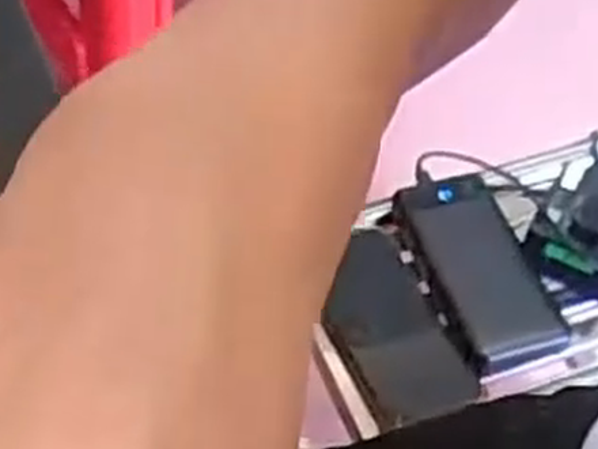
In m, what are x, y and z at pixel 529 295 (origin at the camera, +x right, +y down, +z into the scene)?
(0.160, 0.049, 0.773)

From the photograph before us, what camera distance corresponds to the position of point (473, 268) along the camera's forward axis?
78.7cm

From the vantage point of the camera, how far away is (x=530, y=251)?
78.8 centimetres

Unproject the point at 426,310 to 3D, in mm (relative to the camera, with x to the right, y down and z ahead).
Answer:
(88, 60, 767)

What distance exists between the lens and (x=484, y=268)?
78.6 centimetres

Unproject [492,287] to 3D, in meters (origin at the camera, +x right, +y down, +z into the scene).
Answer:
(0.135, 0.044, 0.777)

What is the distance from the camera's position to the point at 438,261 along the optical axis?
0.789 meters

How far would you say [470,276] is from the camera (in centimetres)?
78.4

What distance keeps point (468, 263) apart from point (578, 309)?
86 mm

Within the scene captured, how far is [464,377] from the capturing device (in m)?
0.739

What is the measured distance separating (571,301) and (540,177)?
0.372ft

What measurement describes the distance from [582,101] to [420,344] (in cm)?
32.0

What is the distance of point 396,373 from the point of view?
2.426ft

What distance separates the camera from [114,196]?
17.7 cm

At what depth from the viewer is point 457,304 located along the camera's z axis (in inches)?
30.37
